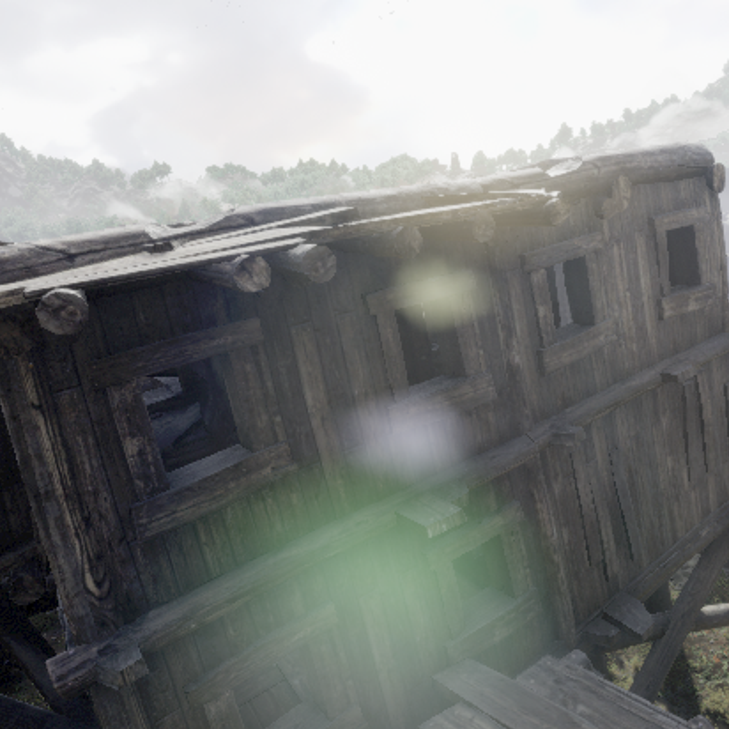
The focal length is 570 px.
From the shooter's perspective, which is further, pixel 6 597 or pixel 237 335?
pixel 6 597

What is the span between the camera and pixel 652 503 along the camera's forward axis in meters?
7.70

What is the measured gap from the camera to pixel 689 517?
824 cm

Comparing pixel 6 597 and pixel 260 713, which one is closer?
pixel 260 713

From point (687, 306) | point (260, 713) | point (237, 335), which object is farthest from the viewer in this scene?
point (687, 306)

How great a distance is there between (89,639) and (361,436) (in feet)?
8.64

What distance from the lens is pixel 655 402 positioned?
7.59 meters

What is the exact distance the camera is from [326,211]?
16.4 ft

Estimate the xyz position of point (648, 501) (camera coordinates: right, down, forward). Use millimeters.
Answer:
(4041, 1946, 7654)

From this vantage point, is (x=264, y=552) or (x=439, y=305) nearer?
(x=264, y=552)

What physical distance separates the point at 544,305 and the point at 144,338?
427 cm

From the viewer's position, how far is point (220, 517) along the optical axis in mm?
4957

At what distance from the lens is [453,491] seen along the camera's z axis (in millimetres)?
5741

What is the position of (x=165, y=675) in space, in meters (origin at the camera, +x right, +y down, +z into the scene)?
(-1.56, 2.48, 4.78)

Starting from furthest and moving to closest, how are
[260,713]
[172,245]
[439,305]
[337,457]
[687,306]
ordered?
1. [687,306]
2. [260,713]
3. [439,305]
4. [337,457]
5. [172,245]

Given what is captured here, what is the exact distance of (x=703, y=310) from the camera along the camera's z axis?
805 centimetres

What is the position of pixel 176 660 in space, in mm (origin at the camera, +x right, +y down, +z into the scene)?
(-1490, 2393, 4817)

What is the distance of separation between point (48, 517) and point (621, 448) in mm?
6419

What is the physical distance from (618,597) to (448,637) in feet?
9.23

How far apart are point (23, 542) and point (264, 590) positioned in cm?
297

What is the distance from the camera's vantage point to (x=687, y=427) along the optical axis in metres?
7.91

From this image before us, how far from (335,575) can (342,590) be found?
0.17 meters

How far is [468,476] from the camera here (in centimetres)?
599
